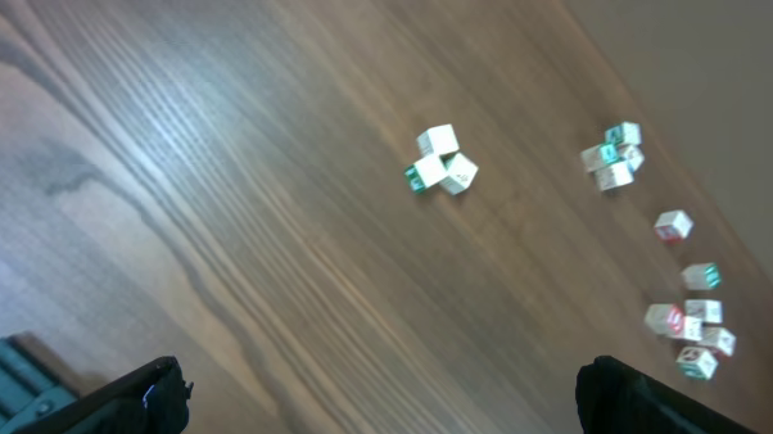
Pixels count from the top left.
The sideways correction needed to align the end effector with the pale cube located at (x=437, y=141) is 52 mm right.
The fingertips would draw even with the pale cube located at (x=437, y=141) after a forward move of 374 mm.
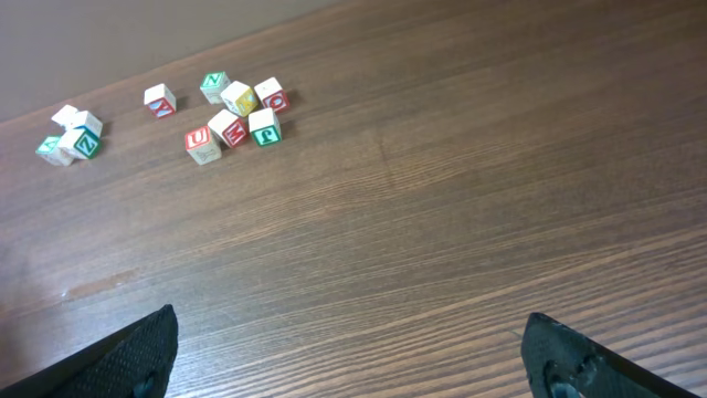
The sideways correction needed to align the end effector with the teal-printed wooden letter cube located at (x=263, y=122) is 104 mm left.
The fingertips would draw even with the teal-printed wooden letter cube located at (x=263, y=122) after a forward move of 346 mm.
